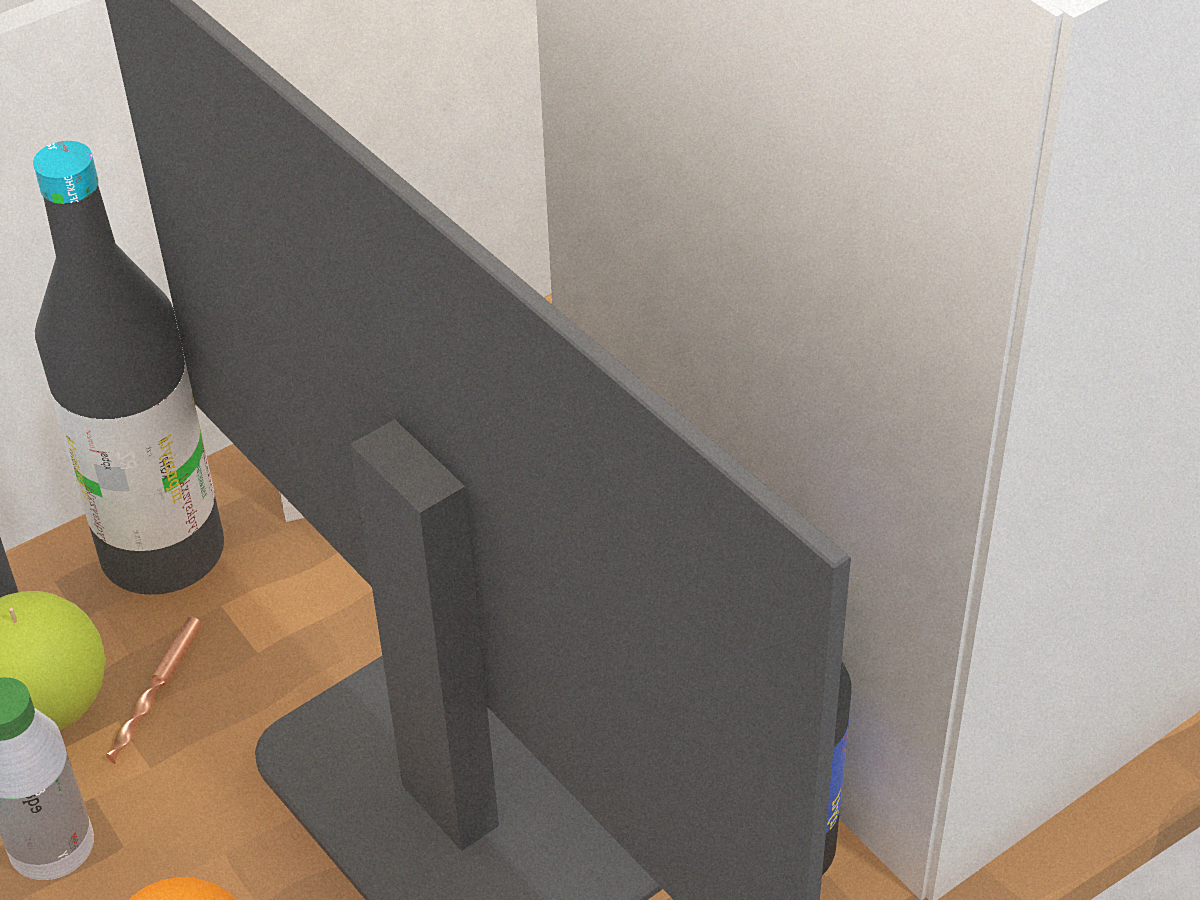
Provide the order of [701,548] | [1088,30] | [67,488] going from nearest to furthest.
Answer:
[1088,30] < [701,548] < [67,488]

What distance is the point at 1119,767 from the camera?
3.969 ft

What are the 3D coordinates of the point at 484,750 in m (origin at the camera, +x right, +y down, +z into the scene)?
(-0.059, 0.154, 1.128)

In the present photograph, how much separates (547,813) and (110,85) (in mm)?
556

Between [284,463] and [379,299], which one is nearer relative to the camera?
[379,299]

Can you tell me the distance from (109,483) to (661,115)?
42.6 centimetres

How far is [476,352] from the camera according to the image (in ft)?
2.984

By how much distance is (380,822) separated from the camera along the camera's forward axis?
118.6 cm

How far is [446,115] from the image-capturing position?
5.202ft

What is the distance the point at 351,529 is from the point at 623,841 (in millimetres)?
226

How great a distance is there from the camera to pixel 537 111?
5.371 feet

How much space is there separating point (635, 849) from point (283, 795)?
24.9cm

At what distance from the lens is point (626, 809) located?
102.3cm

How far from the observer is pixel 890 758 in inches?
43.66

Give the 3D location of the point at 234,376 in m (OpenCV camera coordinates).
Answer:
(-0.196, -0.040, 1.182)

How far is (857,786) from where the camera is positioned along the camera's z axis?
115.5 centimetres

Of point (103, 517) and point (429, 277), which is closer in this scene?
point (429, 277)
